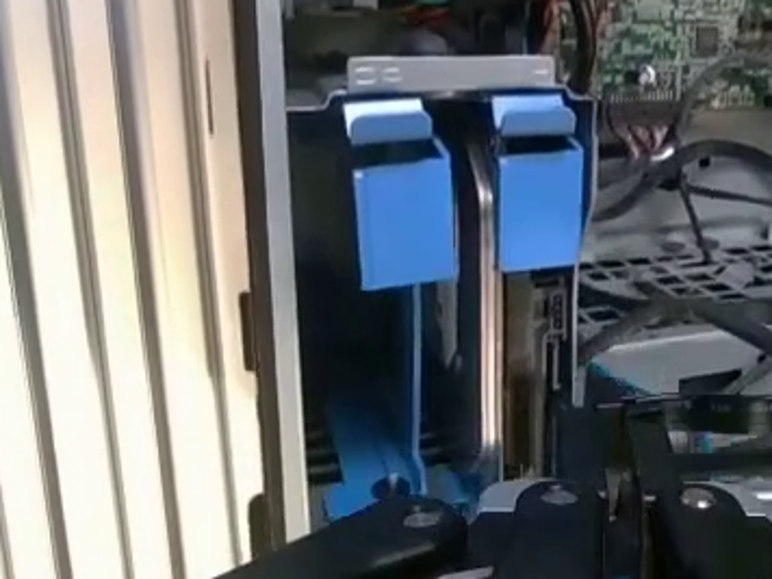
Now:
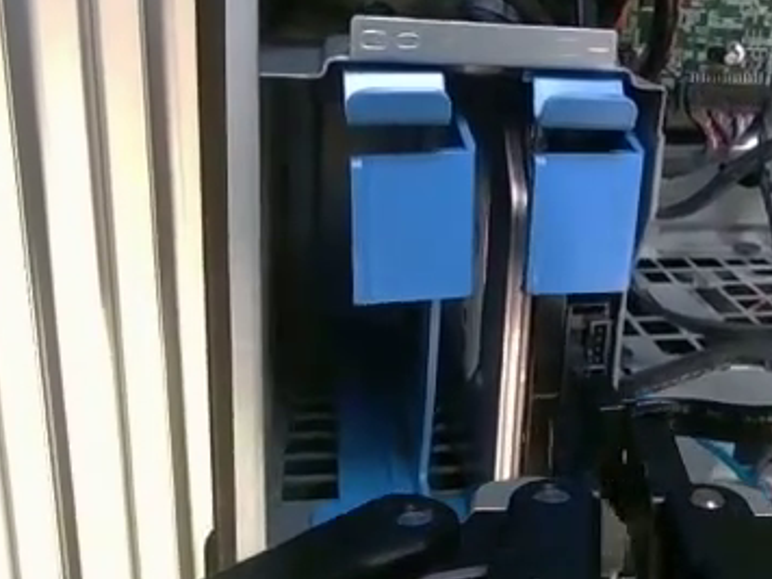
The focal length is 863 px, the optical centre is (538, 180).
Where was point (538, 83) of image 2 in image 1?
[496, 101]
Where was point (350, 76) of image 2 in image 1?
[349, 107]
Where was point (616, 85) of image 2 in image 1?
[557, 99]
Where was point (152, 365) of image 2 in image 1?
[141, 401]
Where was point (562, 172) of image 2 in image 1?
[521, 169]
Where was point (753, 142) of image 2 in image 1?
[669, 151]
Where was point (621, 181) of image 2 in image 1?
[567, 173]
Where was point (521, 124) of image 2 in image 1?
[481, 137]
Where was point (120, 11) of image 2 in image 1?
[95, 76]
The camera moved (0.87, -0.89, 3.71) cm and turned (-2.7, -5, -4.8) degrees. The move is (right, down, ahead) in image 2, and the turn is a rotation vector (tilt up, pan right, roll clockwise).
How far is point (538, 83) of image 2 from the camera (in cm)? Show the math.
Match in image 1: (496, 101)
Lens distortion: small
Corrected for the turn = (496, 101) rotated by (2.7, 5, 4.8) degrees = (580, 60)
Disparity in x = 580 − 538 = 42 px
Pixels from centre = 580 − 538 = 42 px
Depth = (focal length × move right − pixels from centre × move ahead) ÷ disparity = (863 × 0.87 − 42 × 3.71) ÷ 42 = (750.81 − 155.82) ÷ 42 = 594.99 ÷ 42 = 14.2 cm
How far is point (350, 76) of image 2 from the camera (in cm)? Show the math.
Match in image 1: (349, 107)
Lens distortion: small
Corrected for the turn = (349, 107) rotated by (2.7, 5, 4.8) degrees = (434, 55)
Disparity in x = 434 − 350 = 84 px
Pixels from centre = 434 − 538 = -104 px
Depth = (focal length × move right − pixels from centre × move ahead) ÷ disparity = (863 × 0.87 − (-104) × 3.71) ÷ 84 = (750.81 − (-385.84)) ÷ 84 = 1136.65 ÷ 84 = 13.5 cm
